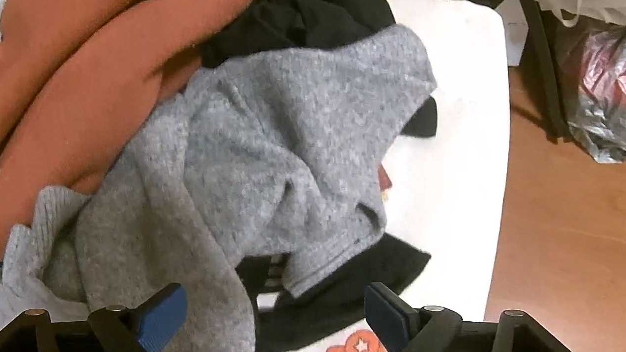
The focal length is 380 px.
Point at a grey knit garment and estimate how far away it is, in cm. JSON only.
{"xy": [263, 161], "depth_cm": 18.9}
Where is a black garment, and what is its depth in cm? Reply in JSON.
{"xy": [299, 322], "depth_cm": 25.9}
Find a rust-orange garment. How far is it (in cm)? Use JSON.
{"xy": [112, 2], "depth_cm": 22.8}
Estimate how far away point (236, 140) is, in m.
0.190
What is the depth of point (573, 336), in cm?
61.5
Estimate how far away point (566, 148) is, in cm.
74.1
